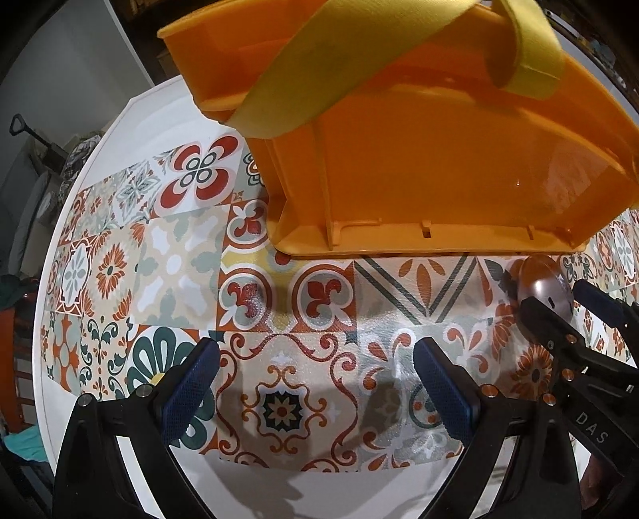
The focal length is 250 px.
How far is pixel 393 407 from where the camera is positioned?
0.126 meters

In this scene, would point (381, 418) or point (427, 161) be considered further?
point (381, 418)

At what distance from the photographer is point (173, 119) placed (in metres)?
0.257

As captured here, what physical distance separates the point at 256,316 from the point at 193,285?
0.187 ft

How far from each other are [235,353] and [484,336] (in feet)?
0.540

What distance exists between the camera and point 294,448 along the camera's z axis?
123mm

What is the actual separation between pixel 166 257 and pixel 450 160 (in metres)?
0.205

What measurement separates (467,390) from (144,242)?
25.2 centimetres

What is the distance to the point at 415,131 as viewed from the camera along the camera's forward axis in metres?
0.070

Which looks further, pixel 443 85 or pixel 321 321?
pixel 321 321

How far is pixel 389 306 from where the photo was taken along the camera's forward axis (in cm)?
14.6

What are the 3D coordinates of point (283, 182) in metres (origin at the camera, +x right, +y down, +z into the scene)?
(-0.016, -0.042, 0.110)

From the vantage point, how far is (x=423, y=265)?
0.152 metres

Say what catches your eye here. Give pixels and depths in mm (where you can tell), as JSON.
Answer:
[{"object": "tile-patterned mat", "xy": [172, 272], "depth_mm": 171}, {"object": "round white table", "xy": [119, 132]}, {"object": "bin", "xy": [439, 159], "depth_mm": 83}, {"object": "egg", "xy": [538, 283]}]

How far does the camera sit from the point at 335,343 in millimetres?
143

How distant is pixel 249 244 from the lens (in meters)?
0.170

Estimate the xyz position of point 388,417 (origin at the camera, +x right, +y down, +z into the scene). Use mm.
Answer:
(43, 87, 124)
